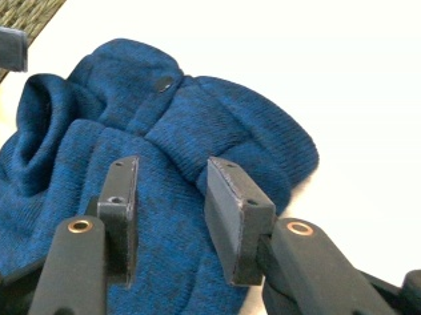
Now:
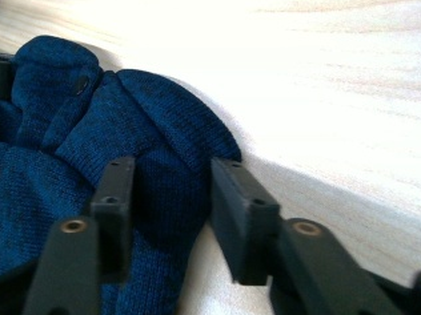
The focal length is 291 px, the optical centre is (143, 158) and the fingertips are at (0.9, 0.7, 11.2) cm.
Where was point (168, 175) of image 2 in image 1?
[259, 165]
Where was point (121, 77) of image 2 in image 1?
[201, 82]
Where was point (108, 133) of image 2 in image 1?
[200, 125]
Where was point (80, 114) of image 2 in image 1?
[164, 109]
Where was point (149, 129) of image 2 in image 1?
[238, 127]
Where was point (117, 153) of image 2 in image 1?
[212, 141]
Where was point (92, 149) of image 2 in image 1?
[186, 135]
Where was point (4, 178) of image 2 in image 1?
[100, 153]
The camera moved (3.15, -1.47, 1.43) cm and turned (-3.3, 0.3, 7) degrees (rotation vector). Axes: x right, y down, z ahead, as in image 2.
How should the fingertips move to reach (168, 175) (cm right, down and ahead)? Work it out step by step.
In image 1: (259, 165)
Lens distortion: small
With the camera's turn undone = (259, 165) rotated by (3.3, -0.3, -7) degrees = (256, 134)
Shift in x = 256 - 168 = 88 px
Pixels from centre = 256 - 143 = 113 px
Depth = (focal length · move right - pixels from centre · move ahead) / shift = (291 · 3.15 - 113 · 1.43) / 88 = (916.65 - 161.59) / 88 = 755.06 / 88 = 8.6 cm
Right of the camera = (x - centre x) · depth / focal length = (168 - 143) · 8.6 / 291 = 0.7 cm
Down from the camera = (y - centre y) · depth / focal length = (175 - 158) · 8.6 / 291 = 0.5 cm
From the fingertips = (right, down, depth) - fingertips = (0.7, 0.5, 8.6) - (0.9, 0.7, 11.2) = (-0.2, -0.2, -2.6) cm
Is that point where the fingertips would close? yes
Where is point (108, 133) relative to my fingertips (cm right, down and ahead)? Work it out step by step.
In image 1: (200, 125)
Lens distortion: small
With the camera's turn undone = (200, 125) rotated by (3.3, -0.3, -7) degrees = (193, 101)
Shift in x = 193 - 108 = 85 px
Pixels from centre = 193 - 143 = 50 px
Depth = (focal length · move right - pixels from centre · move ahead) / shift = (291 · 3.15 - 50 · 1.43) / 85 = (916.65 - 71.5) / 85 = 845.15 / 85 = 9.9 cm
Right of the camera = (x - centre x) · depth / focal length = (108 - 143) · 9.9 / 291 = -1.2 cm
Down from the camera = (y - centre y) · depth / focal length = (133 - 158) · 9.9 / 291 = -0.9 cm
From the fingertips = (right, down, depth) - fingertips = (-1.2, -0.9, 9.9) - (0.9, 0.7, 11.2) = (-2.1, -1.6, -1.3) cm
Is that point where the fingertips would close? no
